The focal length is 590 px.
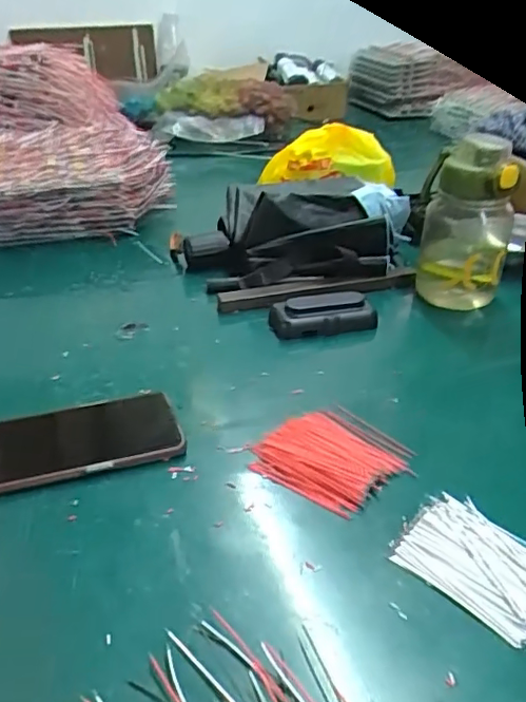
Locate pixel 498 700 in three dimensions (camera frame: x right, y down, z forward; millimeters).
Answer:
(117, 173, 289)

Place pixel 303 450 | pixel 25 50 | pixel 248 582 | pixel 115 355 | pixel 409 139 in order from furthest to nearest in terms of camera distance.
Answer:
pixel 409 139 > pixel 25 50 > pixel 115 355 > pixel 303 450 > pixel 248 582

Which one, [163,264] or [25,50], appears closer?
[163,264]

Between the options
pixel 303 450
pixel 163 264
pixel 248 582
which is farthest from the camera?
pixel 163 264

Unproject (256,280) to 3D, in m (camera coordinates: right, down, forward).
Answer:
(-0.007, -0.078, 0.647)

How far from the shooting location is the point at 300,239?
657 mm

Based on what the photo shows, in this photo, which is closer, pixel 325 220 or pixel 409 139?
pixel 325 220

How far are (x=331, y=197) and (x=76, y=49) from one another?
655 millimetres

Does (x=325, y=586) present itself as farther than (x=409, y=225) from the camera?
No

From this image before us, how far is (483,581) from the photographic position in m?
0.336

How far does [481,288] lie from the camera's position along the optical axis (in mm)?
617

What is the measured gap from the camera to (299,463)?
41.8 centimetres

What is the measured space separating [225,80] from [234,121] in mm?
137

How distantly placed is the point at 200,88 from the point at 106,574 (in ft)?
3.396

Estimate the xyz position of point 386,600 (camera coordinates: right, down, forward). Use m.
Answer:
(0.071, 0.143, 0.335)

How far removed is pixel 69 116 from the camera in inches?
41.22

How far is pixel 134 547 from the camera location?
363 mm

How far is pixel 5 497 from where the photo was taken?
1.298 feet

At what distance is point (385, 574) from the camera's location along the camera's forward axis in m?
0.348

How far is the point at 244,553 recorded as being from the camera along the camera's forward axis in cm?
36.0

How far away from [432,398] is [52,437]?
0.411 meters

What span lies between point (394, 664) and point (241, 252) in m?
0.473

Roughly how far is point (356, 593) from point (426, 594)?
0.132ft
